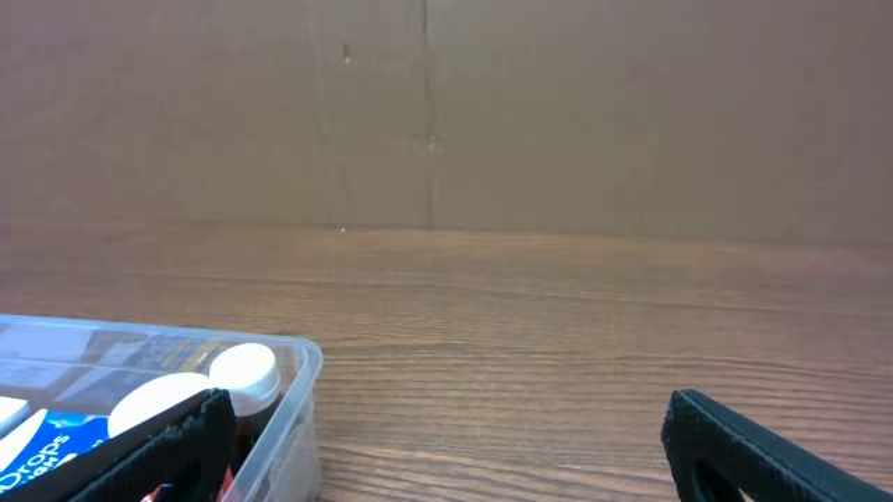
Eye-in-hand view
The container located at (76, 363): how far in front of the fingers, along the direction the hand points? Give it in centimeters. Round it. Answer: 16 cm
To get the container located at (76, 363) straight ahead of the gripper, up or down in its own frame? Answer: Down
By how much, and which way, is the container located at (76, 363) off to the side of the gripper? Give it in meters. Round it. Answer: Left by 0.24 m
